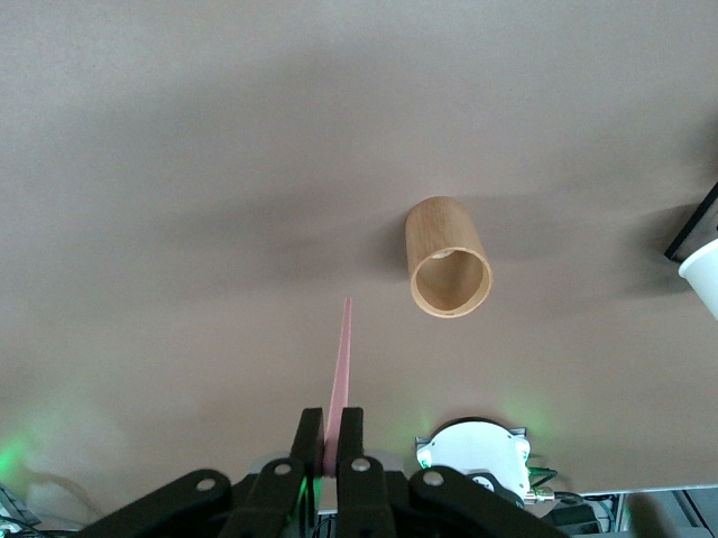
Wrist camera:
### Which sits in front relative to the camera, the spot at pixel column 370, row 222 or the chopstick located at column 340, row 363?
That's the chopstick located at column 340, row 363.

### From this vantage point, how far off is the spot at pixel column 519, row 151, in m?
It's roughly 0.474 m from the lens.

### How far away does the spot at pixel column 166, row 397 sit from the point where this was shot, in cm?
About 71.3 cm.

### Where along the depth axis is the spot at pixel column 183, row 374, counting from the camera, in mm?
The camera is 683 mm from the spot at pixel column 183, row 374.

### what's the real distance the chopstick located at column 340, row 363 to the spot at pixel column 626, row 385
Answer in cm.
Close to 61.9 cm.

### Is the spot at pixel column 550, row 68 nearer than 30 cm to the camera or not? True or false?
false

